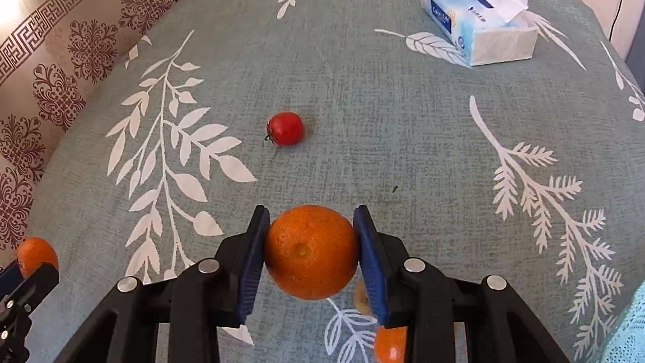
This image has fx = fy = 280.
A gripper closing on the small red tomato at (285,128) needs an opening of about 2.9 centimetres.
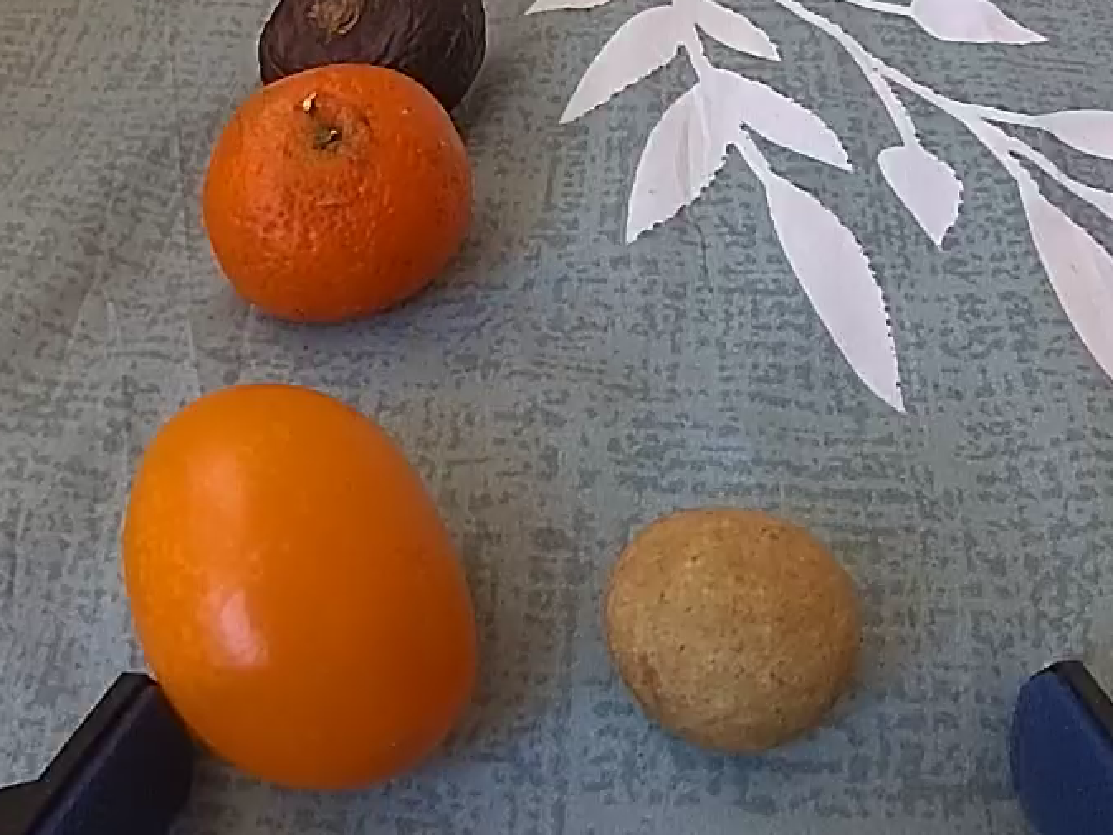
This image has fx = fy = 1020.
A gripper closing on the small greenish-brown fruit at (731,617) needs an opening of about 2.6 centimetres.
